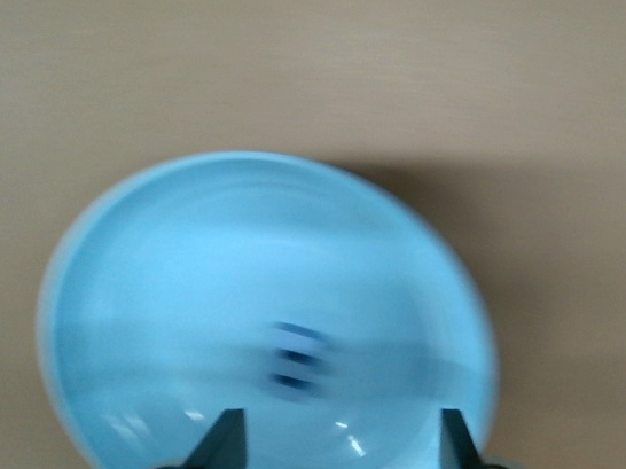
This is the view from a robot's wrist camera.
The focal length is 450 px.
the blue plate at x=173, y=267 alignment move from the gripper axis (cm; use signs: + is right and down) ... [-8, -6]
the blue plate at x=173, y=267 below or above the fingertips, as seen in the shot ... above
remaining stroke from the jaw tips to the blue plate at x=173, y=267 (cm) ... 4
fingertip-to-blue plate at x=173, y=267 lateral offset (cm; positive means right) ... -8
